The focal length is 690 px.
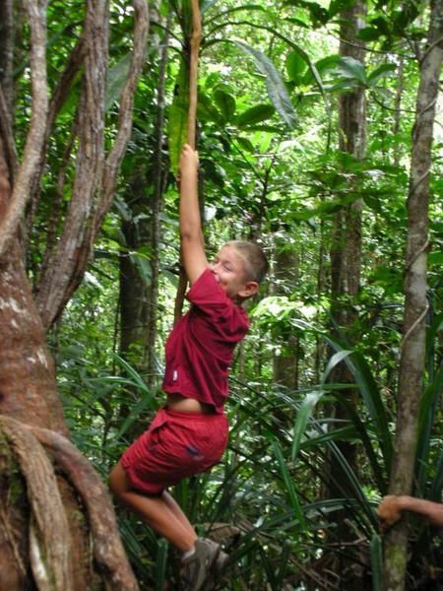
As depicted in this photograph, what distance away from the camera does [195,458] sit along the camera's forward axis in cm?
232

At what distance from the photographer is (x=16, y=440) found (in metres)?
1.68

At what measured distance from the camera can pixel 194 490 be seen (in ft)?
9.56

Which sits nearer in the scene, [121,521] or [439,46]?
[439,46]

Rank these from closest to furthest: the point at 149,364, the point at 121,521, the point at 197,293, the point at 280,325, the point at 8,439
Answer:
the point at 8,439
the point at 197,293
the point at 121,521
the point at 149,364
the point at 280,325

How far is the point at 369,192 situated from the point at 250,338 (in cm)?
309

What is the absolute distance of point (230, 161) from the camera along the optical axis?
4.13m

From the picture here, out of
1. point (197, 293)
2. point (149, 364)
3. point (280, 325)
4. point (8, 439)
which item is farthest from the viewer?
point (280, 325)

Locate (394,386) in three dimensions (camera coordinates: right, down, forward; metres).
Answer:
(1.15, 0.61, 4.61)

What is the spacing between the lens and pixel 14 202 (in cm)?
194

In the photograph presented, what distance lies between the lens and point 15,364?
185cm

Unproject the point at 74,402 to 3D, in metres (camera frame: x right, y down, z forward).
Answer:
(-0.83, 0.60, 3.87)

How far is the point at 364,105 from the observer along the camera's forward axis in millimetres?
4418

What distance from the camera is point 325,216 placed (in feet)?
12.8

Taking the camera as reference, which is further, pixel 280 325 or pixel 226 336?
pixel 280 325

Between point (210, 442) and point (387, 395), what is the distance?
280cm

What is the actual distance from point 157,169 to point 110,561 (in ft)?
7.26

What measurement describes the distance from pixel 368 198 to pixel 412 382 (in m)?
1.50

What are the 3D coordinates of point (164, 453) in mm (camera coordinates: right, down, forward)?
(-188, 524, 2287)

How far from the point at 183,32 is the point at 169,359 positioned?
3.64 ft

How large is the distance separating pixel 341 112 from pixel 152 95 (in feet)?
4.00

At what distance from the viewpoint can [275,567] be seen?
3.06m

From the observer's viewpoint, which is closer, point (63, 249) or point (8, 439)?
point (8, 439)
